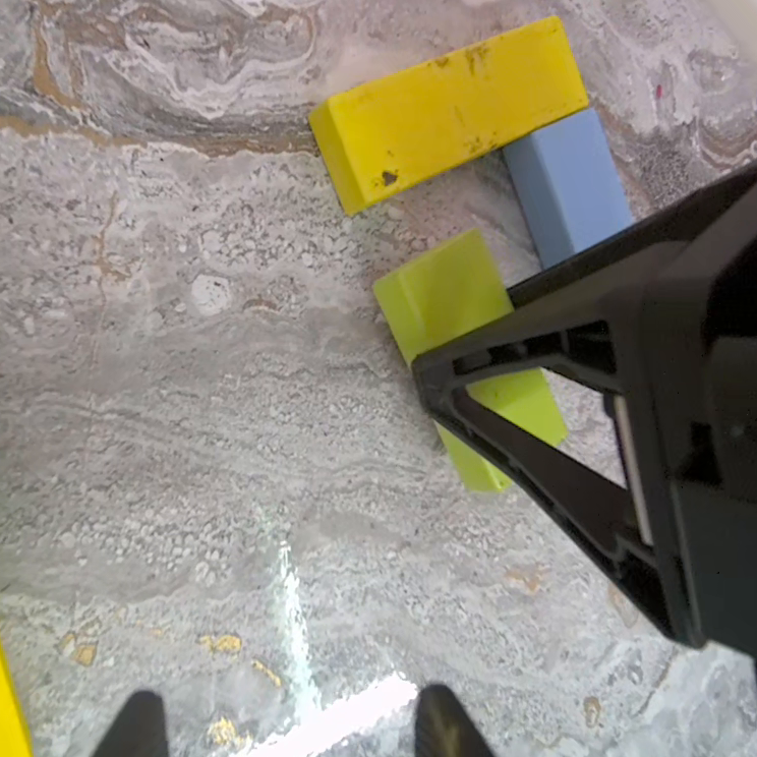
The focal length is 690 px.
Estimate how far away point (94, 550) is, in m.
0.162
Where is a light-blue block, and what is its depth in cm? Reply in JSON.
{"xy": [561, 157], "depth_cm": 20.9}
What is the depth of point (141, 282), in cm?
17.1
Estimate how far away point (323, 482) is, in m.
0.186
